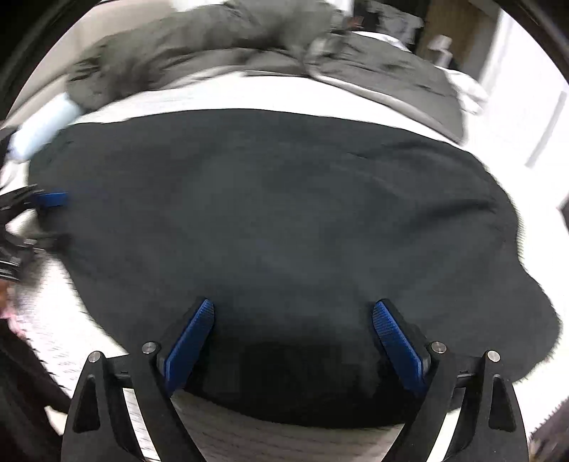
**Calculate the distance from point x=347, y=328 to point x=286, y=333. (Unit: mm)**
33 mm

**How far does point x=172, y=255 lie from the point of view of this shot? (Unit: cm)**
12.8 cm

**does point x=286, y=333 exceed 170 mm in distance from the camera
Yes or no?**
no

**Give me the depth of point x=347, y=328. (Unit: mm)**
108 mm

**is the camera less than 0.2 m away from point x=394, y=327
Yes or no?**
yes

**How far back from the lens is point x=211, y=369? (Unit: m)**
0.094 m

